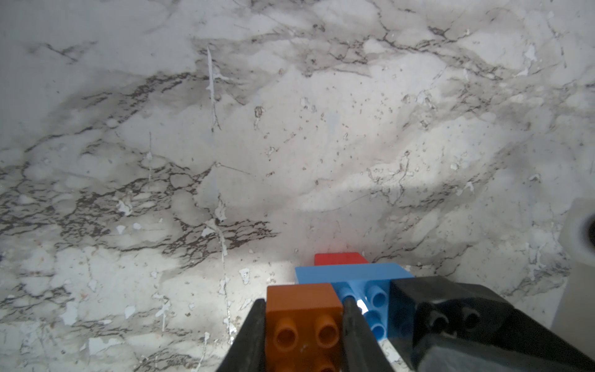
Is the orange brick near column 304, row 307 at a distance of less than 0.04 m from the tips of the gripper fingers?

yes

